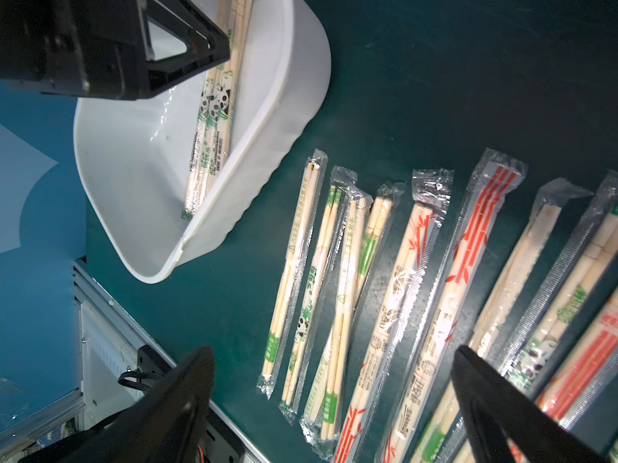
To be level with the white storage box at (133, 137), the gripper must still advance 7.8in.
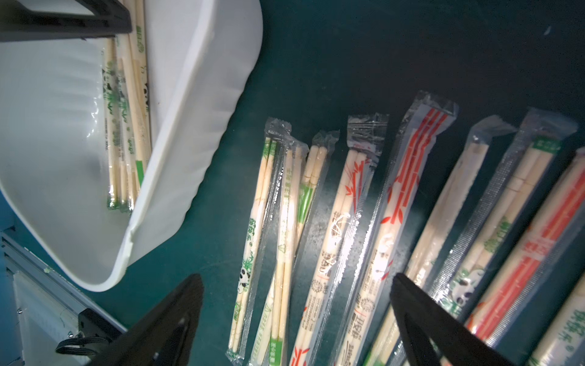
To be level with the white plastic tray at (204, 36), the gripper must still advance 1.9in.
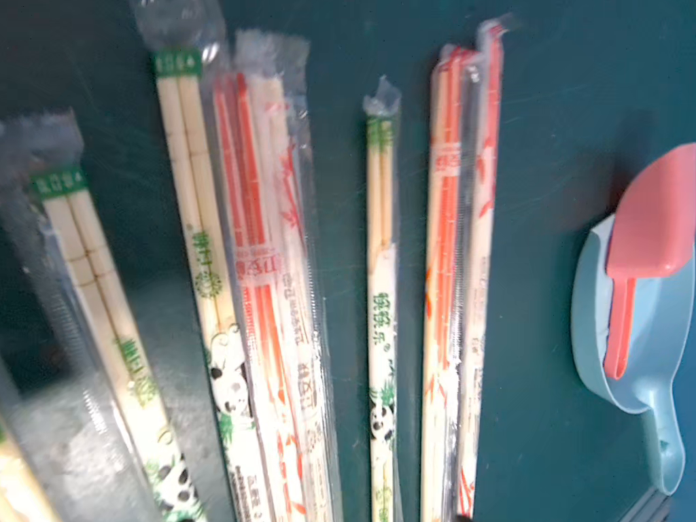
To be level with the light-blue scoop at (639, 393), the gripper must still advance 7.1in.
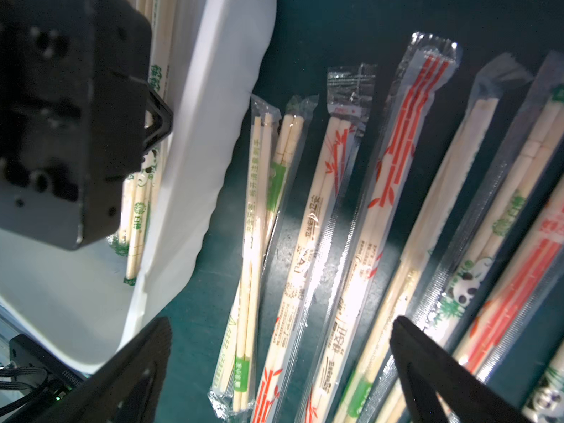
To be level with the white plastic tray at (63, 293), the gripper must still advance 2.2in.
